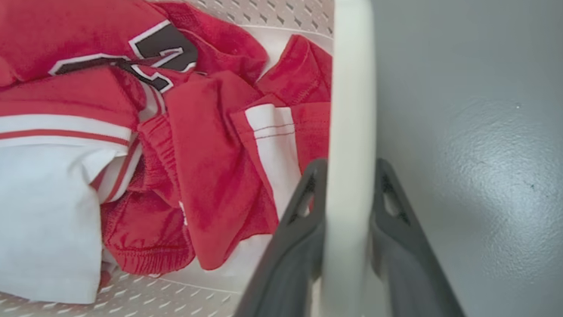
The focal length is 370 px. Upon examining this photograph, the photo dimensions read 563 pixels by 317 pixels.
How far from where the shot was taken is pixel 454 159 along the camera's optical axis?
0.240 metres

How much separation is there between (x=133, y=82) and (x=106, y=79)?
0.047 feet

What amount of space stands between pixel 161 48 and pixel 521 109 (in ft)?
0.780

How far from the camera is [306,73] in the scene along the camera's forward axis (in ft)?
0.752

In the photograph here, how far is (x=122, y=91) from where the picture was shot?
22.9 cm

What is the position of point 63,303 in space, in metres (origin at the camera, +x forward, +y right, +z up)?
(0.254, -0.135, -0.090)

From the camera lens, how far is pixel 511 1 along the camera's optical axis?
0.226m

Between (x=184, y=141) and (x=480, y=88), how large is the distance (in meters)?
0.194

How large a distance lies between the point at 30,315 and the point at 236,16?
0.223 m

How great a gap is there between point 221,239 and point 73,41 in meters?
0.142

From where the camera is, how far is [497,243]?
0.231 meters

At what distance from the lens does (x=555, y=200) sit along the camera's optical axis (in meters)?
0.221

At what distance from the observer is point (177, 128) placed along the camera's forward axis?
0.699 ft

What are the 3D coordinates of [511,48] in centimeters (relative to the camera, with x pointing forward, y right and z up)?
(22.9, 15.5, 7.4)

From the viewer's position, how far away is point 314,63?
0.731 feet

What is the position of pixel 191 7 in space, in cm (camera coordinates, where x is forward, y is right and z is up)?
(24.0, -5.6, 9.6)

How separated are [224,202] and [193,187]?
2.0 cm

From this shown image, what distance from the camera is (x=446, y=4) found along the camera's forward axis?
237mm
